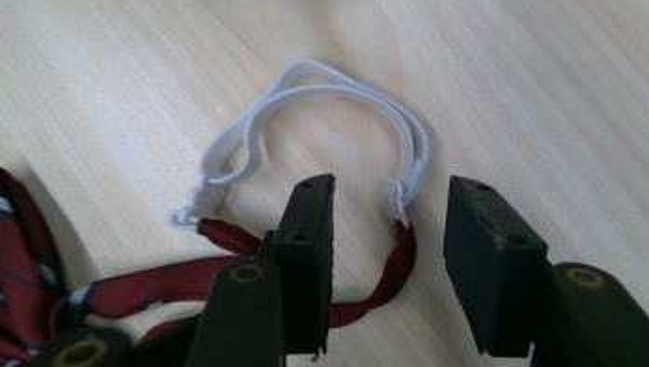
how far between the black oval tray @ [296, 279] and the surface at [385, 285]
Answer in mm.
black oval tray not found

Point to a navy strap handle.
no navy strap handle visible

